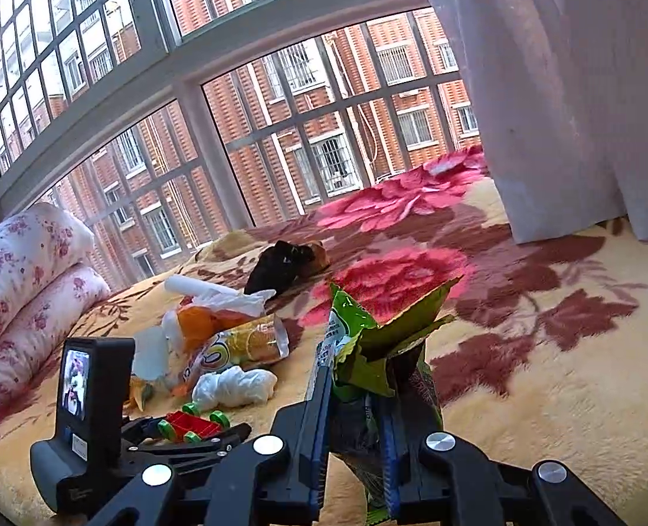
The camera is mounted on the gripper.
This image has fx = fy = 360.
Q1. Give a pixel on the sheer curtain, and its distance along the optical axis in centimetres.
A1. (618, 55), 26.9 cm

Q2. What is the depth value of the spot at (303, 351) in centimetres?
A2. 37.3 cm

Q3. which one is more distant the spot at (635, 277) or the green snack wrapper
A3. the spot at (635, 277)

